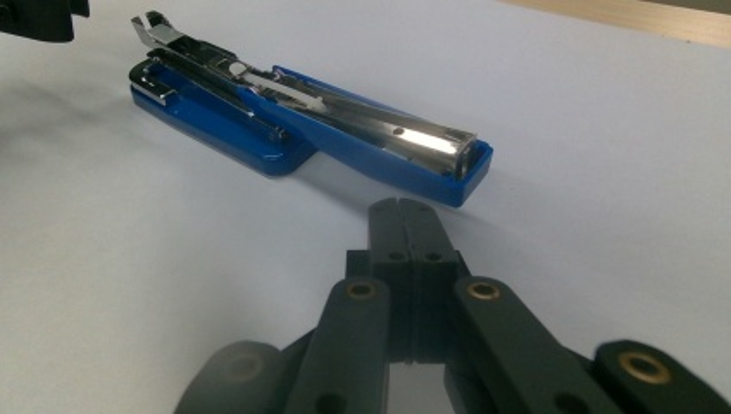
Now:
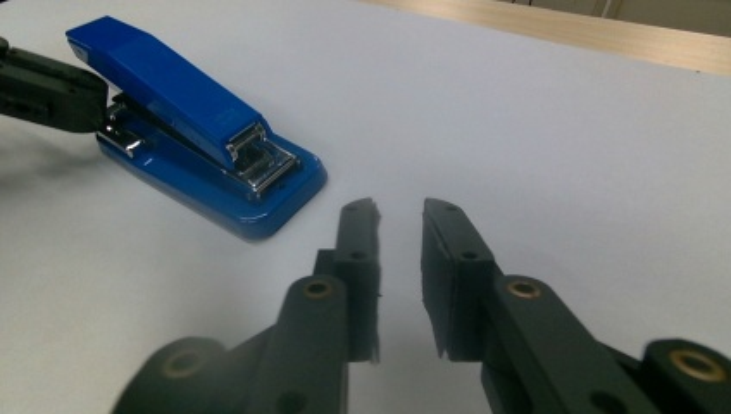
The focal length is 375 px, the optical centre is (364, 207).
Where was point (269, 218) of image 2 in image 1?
[289, 156]
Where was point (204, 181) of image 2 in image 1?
[230, 125]
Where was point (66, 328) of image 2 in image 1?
[113, 243]
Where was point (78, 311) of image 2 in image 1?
[123, 230]
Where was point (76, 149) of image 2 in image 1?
[111, 100]
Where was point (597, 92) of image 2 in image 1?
[591, 58]
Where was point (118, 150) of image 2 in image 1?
[151, 100]
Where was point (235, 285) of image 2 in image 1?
[259, 211]
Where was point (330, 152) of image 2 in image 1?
hidden
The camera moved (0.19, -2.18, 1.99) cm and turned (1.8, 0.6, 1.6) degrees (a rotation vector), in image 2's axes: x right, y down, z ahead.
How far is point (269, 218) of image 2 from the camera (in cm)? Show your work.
Match in image 1: (289, 156)
Lens distortion: small
Without the rotation = (289, 156) rotated by (-1.8, -0.6, -1.6) degrees = (284, 170)
Shift in y = 170 - 218 = -48 px
Pixels from centre = 170 - 207 = -37 px
Depth = (focal length * move down - pixels from centre * move ahead) / shift = (375 * (-2.18) - (-37) * 1.99) / (-48) = (-817.5 - (-73.63)) / (-48) = -743.87 / (-48) = 15.5 cm
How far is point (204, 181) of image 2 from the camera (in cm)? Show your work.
Match in image 1: (230, 125)
Lens distortion: small
Without the rotation = (230, 125) rotated by (-1.8, -0.6, -1.6) degrees = (224, 141)
Shift in y = 141 - 181 = -40 px
Pixels from centre = 141 - 207 = -66 px
Depth = (focal length * move down - pixels from centre * move ahead) / shift = (375 * (-2.18) - (-66) * 1.99) / (-40) = (-817.5 - (-131.34)) / (-40) = -686.16 / (-40) = 17.2 cm
